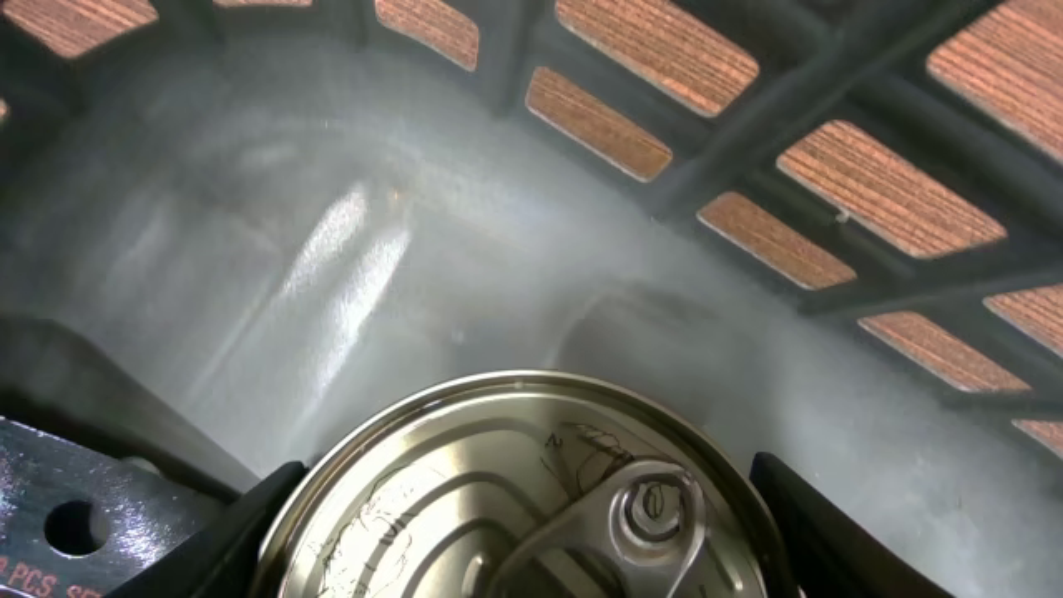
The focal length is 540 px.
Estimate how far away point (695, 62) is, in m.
0.063
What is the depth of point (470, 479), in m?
0.076
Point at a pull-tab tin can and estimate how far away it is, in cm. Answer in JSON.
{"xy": [525, 484], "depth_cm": 7.5}
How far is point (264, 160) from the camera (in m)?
0.104
